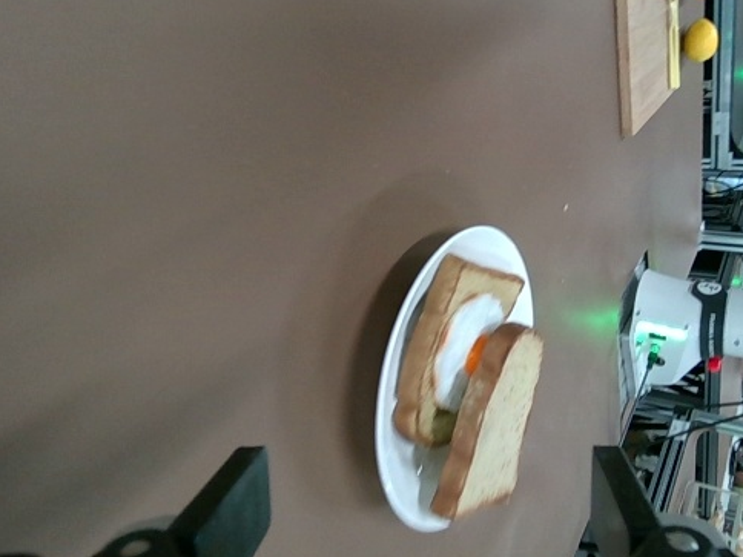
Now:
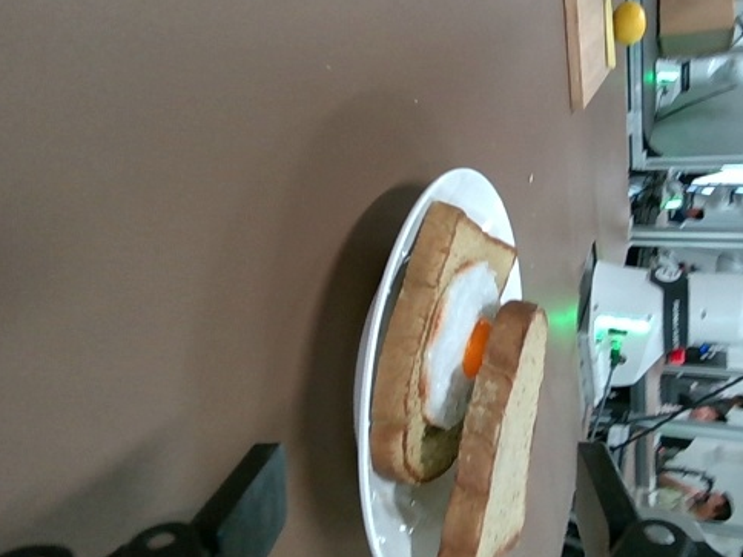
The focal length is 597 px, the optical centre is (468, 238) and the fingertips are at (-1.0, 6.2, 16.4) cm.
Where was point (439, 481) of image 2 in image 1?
[447, 447]
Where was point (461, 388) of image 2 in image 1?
[463, 384]
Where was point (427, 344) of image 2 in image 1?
[436, 353]
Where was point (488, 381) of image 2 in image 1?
[478, 381]
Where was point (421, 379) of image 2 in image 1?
[431, 376]
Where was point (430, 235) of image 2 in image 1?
[442, 278]
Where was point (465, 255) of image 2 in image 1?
[471, 290]
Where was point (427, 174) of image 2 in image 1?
[455, 223]
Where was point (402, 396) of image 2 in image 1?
[416, 386]
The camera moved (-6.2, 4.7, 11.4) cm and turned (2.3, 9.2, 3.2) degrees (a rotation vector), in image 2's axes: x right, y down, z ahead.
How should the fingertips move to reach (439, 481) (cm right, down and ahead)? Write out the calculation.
In image 1: (447, 447)
Lens distortion: small
With the camera's turn undone = (447, 447) rotated by (-2.3, -9.2, -3.2) degrees = (362, 482)
Disparity in x = 362 - 439 = -77 px
Pixels from centre = 362 - 468 = -106 px
Depth = (focal length * move right - pixels from centre * move ahead) / disparity = (597 * (-6.2) - (-106) * 11.4) / (-77) = (-3701.4 - (-1208.4)) / (-77) = -2493 / (-77) = 32.4 cm
Right of the camera = (x - centre x) * depth / focal length = (439 - 468) * 32.4 / 597 = -1.6 cm
Down from the camera = (y - centre y) * depth / focal length = (481 - 238) * 32.4 / 597 = 13.2 cm
Offset = (right, down, depth) - fingertips = (-1.6, 13.2, 32.4) - (-1.0, 6.2, 16.4) = (-0.6, 7.0, 16.0) cm
Between the fingers? no
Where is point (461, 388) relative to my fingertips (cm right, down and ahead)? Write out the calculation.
In image 1: (463, 384)
Lens distortion: small
With the camera's turn undone = (463, 384) rotated by (-2.3, -9.2, -3.2) degrees = (375, 415)
Disparity in x = 375 - 461 = -86 px
Pixels from centre = 375 - 468 = -93 px
Depth = (focal length * move right - pixels from centre * move ahead) / disparity = (597 * (-6.2) - (-93) * 11.4) / (-86) = (-3701.4 - (-1060.2)) / (-86) = -2641.2 / (-86) = 30.7 cm
Right of the camera = (x - centre x) * depth / focal length = (461 - 468) * 30.7 / 597 = -0.4 cm
Down from the camera = (y - centre y) * depth / focal length = (388 - 238) * 30.7 / 597 = 7.7 cm
Offset = (right, down, depth) - fingertips = (-0.4, 7.7, 30.7) - (-1.0, 6.2, 16.4) = (0.6, 1.5, 14.3) cm
Between the fingers? no
